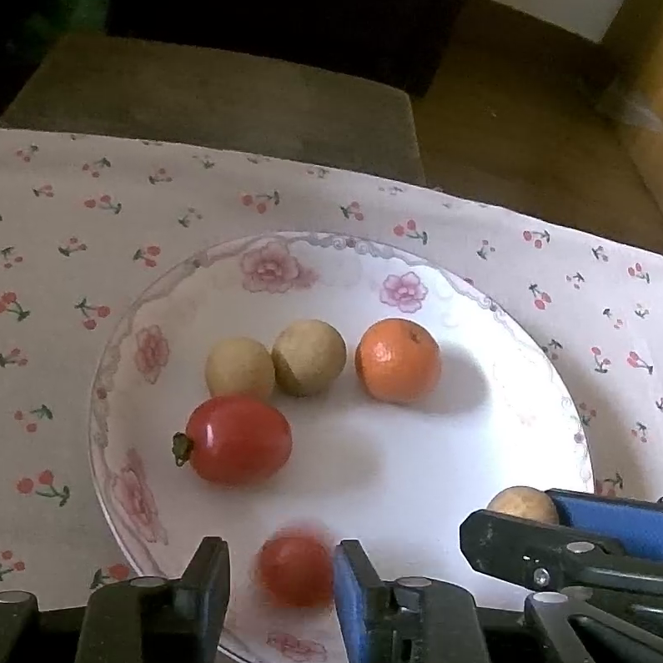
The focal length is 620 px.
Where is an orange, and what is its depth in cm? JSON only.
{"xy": [398, 361], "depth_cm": 23.6}
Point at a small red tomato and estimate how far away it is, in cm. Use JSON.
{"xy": [236, 439], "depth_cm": 20.1}
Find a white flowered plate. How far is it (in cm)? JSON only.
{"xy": [389, 478], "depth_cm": 23.5}
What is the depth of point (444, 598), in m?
0.103
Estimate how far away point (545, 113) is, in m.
1.069
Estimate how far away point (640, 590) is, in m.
0.114
